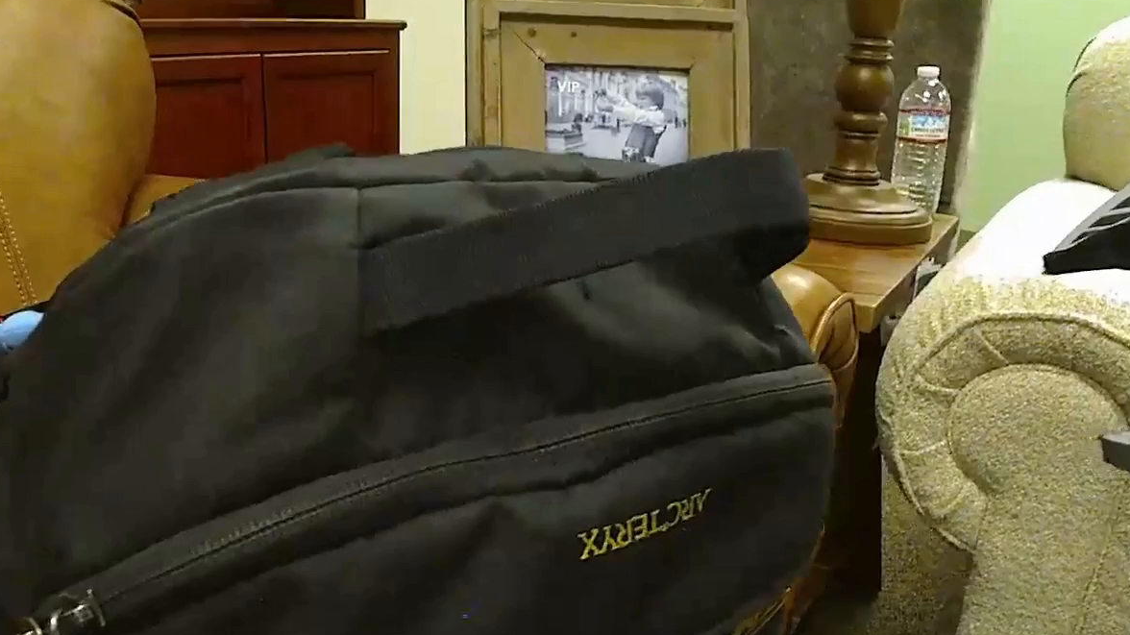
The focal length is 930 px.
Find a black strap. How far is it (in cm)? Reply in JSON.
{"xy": [741, 199], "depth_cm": 22.6}
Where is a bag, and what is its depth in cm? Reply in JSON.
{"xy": [425, 464], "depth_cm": 22.2}
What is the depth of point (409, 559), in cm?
21.7
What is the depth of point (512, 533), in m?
0.23
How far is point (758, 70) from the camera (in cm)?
196.5
